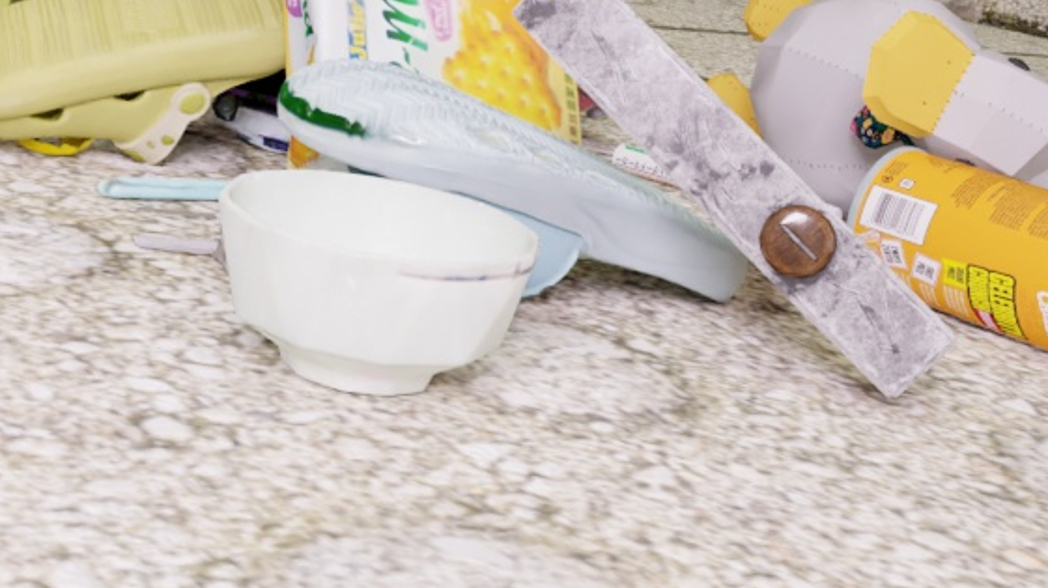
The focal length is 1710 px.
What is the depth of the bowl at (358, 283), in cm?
62.1
